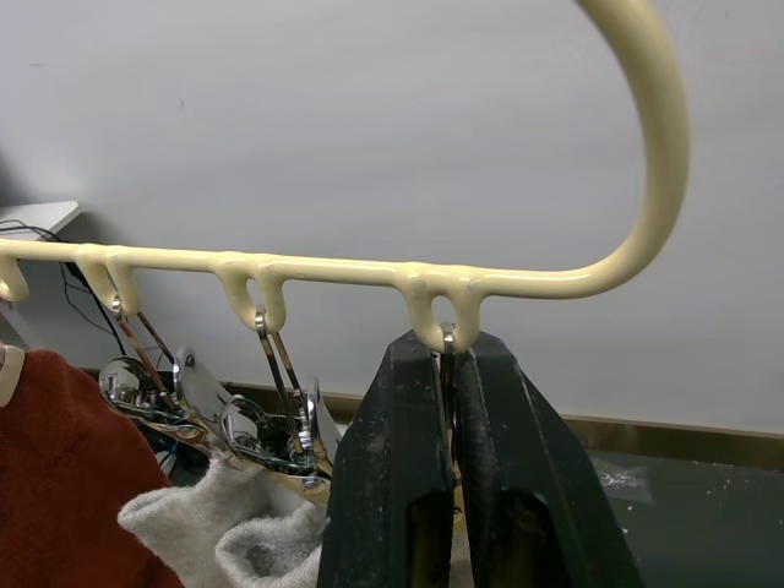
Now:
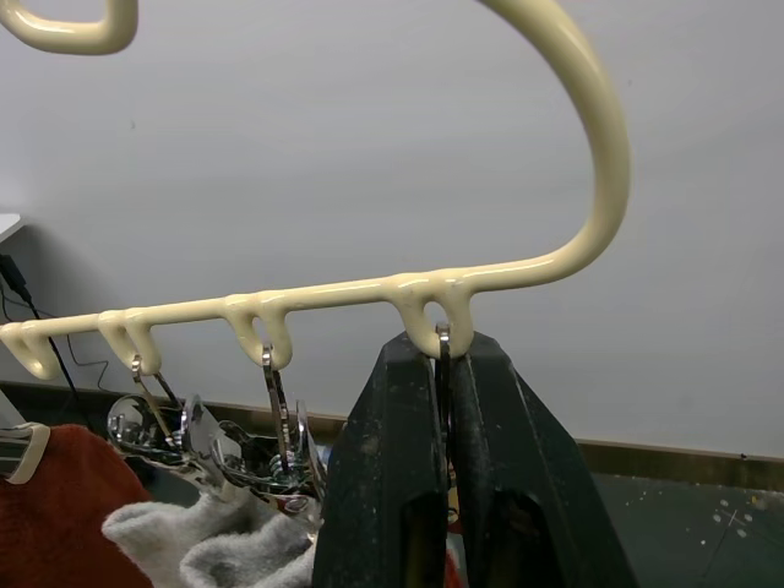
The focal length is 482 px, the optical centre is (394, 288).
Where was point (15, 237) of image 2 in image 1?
[73, 223]
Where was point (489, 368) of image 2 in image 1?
on the gripper
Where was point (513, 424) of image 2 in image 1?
on the gripper
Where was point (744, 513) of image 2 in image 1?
out of view
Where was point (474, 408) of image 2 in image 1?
on the gripper
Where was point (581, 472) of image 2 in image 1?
on the gripper
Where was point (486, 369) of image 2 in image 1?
on the gripper
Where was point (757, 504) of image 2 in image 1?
out of view
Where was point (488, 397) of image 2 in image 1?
on the gripper
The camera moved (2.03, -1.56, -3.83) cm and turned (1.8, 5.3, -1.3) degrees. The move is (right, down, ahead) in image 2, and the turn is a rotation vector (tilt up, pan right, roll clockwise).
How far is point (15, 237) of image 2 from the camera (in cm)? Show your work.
Same point in image 1: (73, 223)
Lens distortion: too large to triangulate
Estimated depth ~ 97.6 cm
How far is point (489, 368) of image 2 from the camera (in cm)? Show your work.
Same point in image 1: it moves with the camera, so can't triangulate
Estimated depth ~ 7.9 cm
